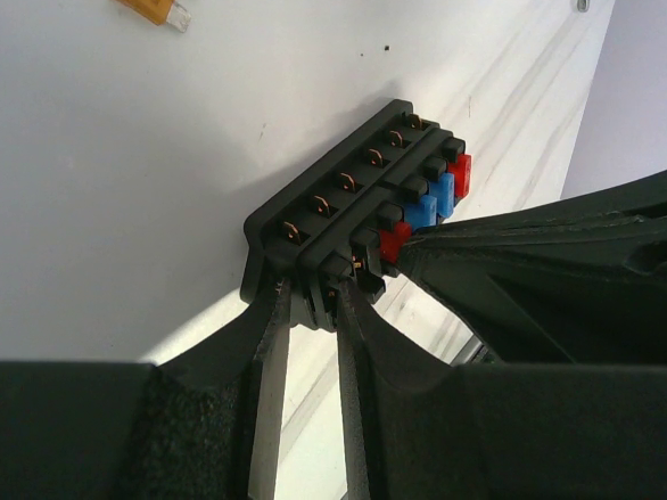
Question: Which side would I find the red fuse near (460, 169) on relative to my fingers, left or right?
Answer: Right.

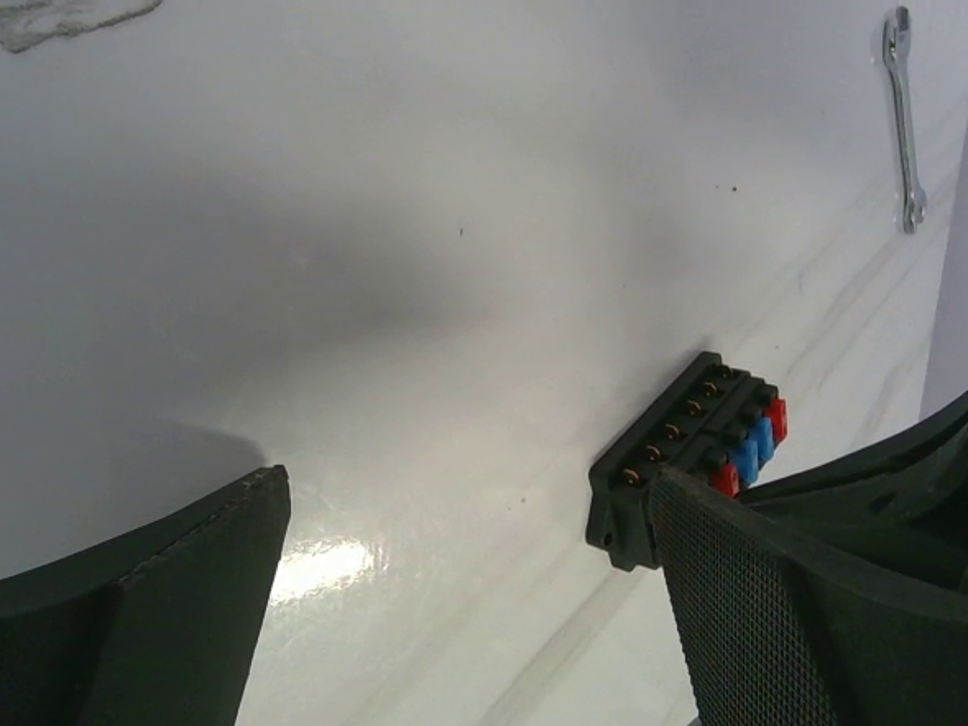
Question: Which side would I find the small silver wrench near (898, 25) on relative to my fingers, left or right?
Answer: Right.

